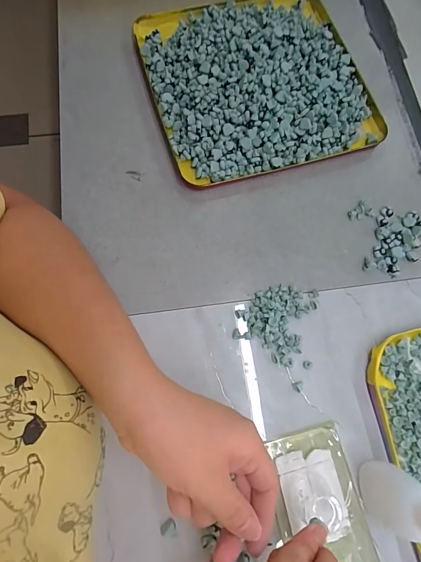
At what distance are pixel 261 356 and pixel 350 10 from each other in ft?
1.503

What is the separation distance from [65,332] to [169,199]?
0.183 metres

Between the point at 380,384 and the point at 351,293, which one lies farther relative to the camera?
the point at 351,293

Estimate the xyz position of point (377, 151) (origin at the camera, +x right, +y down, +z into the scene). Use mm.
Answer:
(187, -145, 377)

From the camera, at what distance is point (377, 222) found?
0.354 metres

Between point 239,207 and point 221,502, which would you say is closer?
point 221,502

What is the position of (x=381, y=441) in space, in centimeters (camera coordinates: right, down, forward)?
(14.8, 13.9, 29.9)

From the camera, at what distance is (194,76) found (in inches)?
14.46

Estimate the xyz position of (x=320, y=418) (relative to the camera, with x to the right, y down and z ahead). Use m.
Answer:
(0.098, 0.122, 0.306)

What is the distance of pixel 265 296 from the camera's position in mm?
325

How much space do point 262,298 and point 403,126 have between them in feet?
0.891

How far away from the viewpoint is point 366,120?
15.03 inches

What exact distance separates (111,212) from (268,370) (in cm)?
22.0

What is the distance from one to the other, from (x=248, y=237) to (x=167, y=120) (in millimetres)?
155

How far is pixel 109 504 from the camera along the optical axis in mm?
279

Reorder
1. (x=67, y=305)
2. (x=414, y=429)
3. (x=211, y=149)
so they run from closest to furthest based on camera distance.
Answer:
(x=67, y=305) < (x=414, y=429) < (x=211, y=149)

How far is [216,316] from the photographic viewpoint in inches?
12.78

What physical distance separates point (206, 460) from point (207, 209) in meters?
0.236

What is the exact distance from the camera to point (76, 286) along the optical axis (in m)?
0.245

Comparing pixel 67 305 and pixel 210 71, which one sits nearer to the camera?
pixel 67 305

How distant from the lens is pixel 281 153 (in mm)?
355

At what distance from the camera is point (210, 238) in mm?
345

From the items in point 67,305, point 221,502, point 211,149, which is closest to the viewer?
point 221,502
